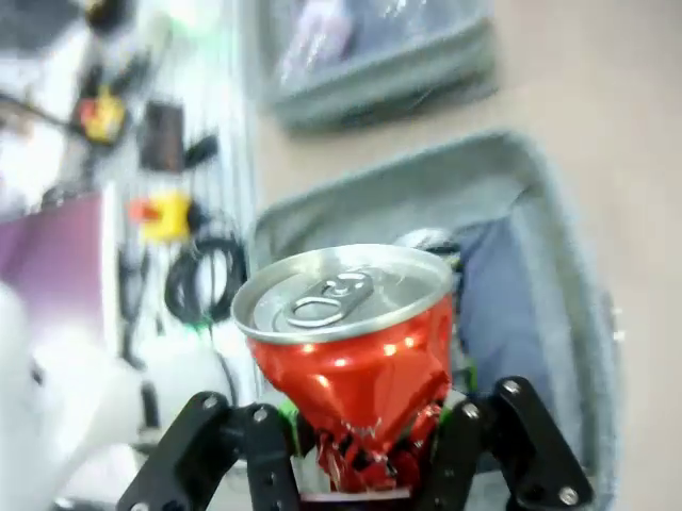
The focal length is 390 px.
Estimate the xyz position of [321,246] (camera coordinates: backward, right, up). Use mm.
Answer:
(-337, -18, 14)

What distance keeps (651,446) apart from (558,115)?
1.000 feet

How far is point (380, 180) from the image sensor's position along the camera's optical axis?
0.287m

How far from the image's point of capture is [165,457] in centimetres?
9.1

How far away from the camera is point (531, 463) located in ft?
0.281

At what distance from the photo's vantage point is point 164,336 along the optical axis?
523 millimetres

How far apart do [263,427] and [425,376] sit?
0.163 ft

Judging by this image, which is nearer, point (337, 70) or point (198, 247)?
point (337, 70)

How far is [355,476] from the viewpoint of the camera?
0.327ft

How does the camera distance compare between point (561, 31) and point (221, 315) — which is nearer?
point (561, 31)

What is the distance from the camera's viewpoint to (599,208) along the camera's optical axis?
0.271 metres

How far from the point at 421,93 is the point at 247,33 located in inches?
7.32

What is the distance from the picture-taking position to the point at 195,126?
63.9 cm

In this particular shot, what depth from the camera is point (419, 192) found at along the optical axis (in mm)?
311

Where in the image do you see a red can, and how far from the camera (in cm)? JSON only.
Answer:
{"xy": [357, 357], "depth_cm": 10.2}

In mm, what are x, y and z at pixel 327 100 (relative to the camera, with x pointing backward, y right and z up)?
(-299, -11, 134)

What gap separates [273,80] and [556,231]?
282 mm

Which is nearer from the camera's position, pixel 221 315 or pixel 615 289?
pixel 615 289
